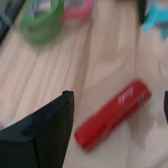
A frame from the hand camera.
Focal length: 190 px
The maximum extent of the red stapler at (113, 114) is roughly 163 millimetres.
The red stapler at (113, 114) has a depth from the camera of 340 millimetres.
